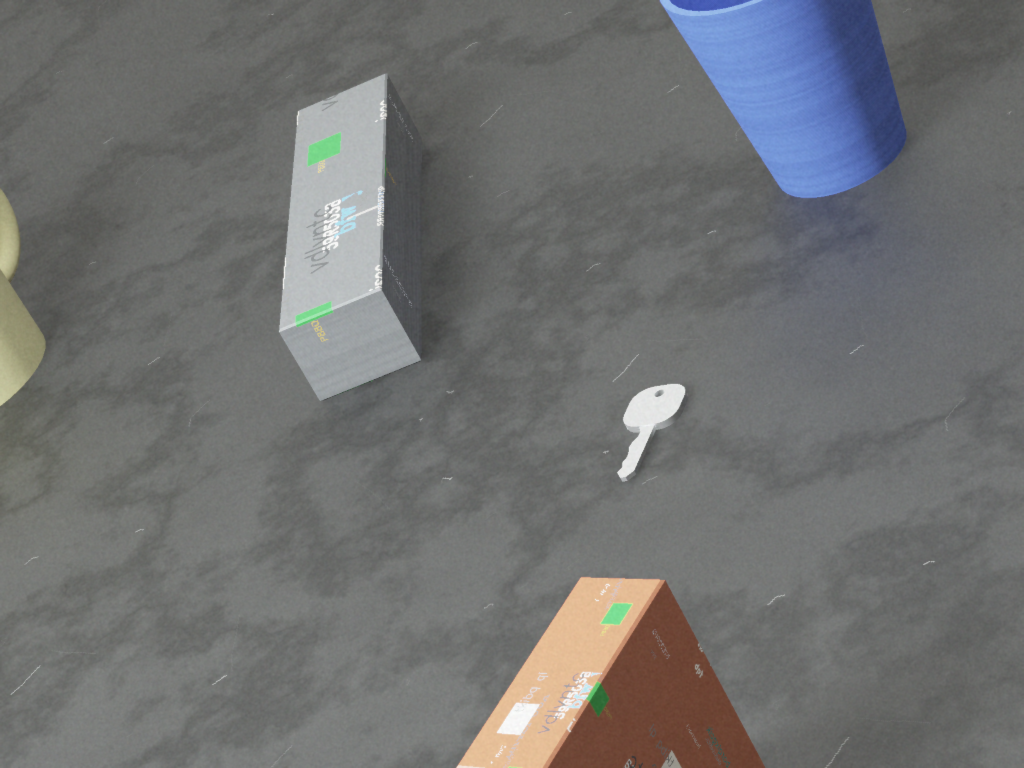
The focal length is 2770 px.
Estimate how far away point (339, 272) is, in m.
1.084
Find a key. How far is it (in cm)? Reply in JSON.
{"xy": [650, 419], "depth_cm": 96.9}
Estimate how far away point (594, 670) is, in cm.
72.9
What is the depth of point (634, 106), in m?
1.171
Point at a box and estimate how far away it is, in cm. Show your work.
Location: (354, 240)
Edge pixels: (287, 236), (421, 238)
Apparent size = √((421 - 287)² + (238 - 236)²) = 134 px
Real size ≈ 5.7 cm
Distance from the camera = focal length · real size / apparent size = 2770 · 5.7 / 134 = 117.8 cm
